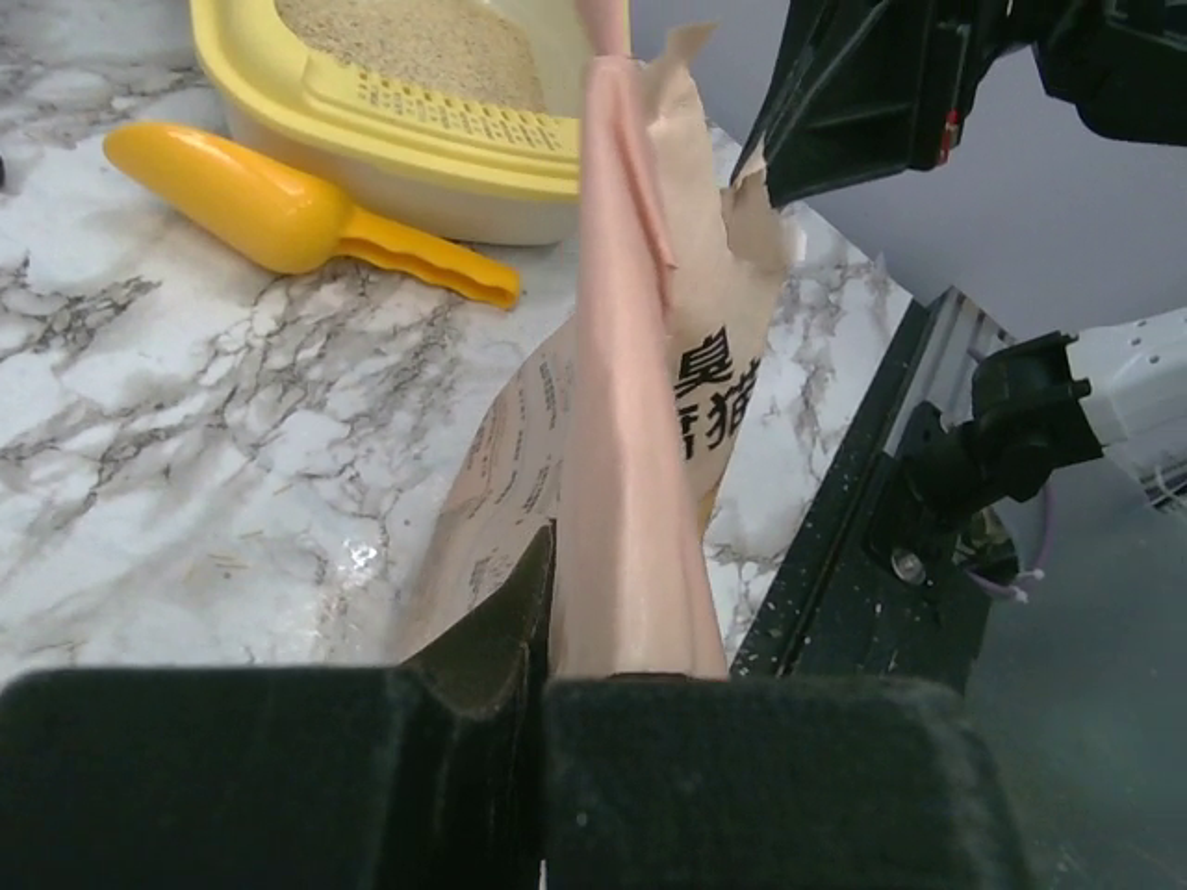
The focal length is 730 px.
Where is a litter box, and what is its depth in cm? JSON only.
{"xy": [468, 171], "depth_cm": 40.8}
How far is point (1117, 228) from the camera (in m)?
0.67
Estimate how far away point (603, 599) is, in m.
0.08
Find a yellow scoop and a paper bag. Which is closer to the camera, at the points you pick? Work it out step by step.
Yellow scoop: at (286, 217), depth: about 38.1 cm
Paper bag: at (624, 610), depth: about 7.9 cm
Depths: 7.9 < 38.1
Answer: paper bag
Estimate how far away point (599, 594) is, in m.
0.08
